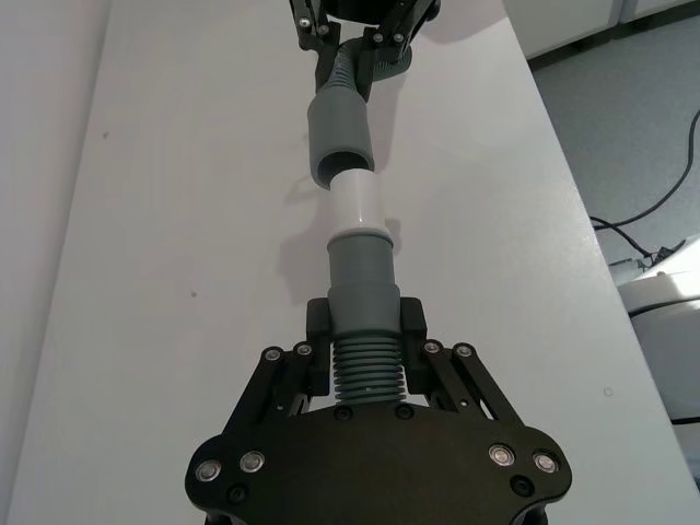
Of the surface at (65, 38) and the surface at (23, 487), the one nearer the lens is the surface at (23, 487).
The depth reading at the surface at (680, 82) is one hundred twenty-six centimetres.
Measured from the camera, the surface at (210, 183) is forty-five centimetres away.
